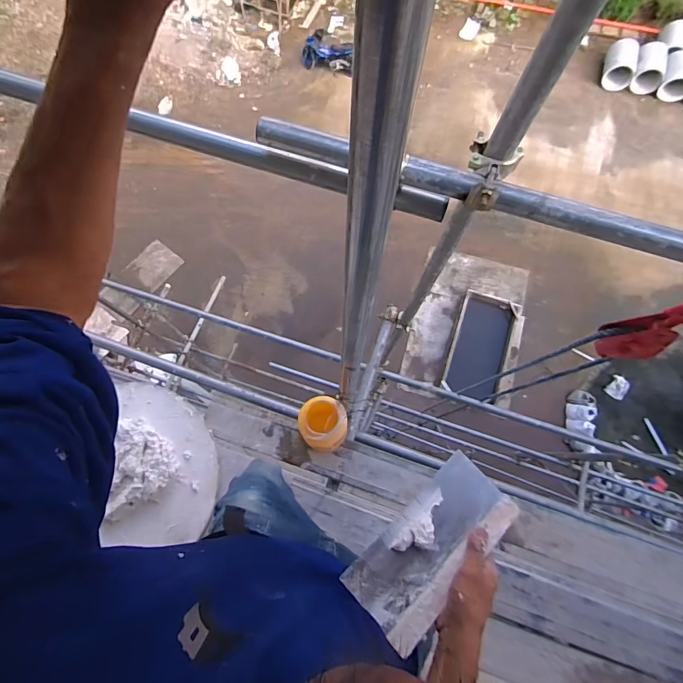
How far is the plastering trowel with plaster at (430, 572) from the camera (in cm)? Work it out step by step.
Endpoints: (495, 485), (373, 618)
Physical size ≈ 24.8 cm
Size in the image = √((495 - 373)² + (618 - 485)²) = 180 px
Focal length ≈ 410 px
Distance from the camera = focal length × physical size / size in the image = 410 × 24.8 / 180 = 56.5 cm
